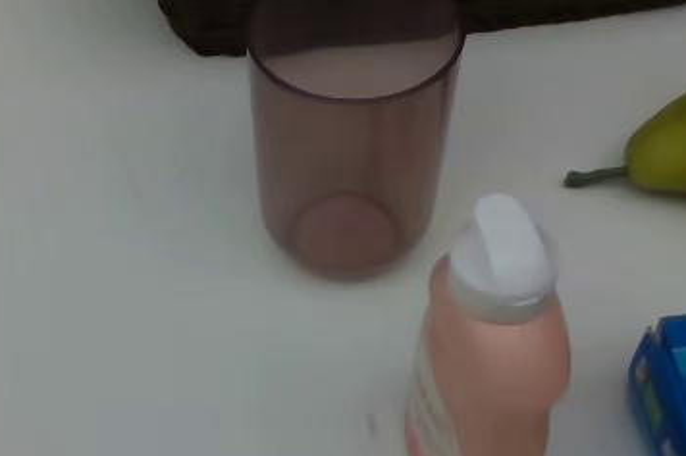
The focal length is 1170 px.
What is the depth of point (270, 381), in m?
0.339
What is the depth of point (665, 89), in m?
0.401
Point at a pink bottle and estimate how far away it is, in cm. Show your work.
Location: (486, 381)
Edge pixels: (418, 350), (569, 380)
Apparent span = sqrt((569 - 418)**2 + (380 - 350)**2) = 154 px
Physical span ~ 3.6 cm
Depth = focal length * physical span / apparent span = 1170 * 3.6 / 154 = 27.4 cm
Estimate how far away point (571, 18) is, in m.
0.420
